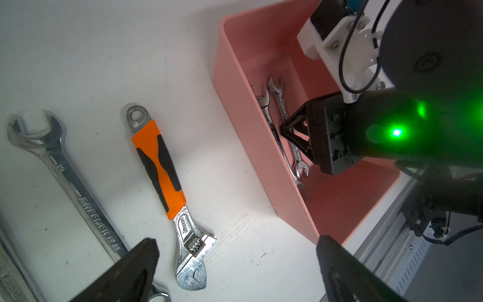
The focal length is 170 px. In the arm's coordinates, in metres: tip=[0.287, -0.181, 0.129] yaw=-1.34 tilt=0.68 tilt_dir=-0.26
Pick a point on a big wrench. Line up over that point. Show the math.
Big wrench: at (197, 242)
Spot straight below the gripper: (204, 205)
Error right in the image ≈ -0.010 m
Error up in the image ≈ -0.037 m
Image right, in the arm's axes = (cos(yaw), sin(yaw)) = (cos(-1.34), sin(-1.34)) = (0.229, -0.973)
Image up, in the arm's axes = (-sin(yaw), cos(yaw)) = (0.973, 0.229)
Move = error right * image right + error up * image up = -0.010 * (0.229, -0.973) + (-0.037) * (0.973, 0.229) = (-0.038, 0.001) m
Goal = tip + move = (0.287, -0.181) + (-0.038, 0.001) = (0.249, -0.180) m
Length of the move = sqrt((-0.038)^2 + 0.001^2) = 0.038 m
Already lined up (within 0.02 m)? 0.038 >= 0.02, so no
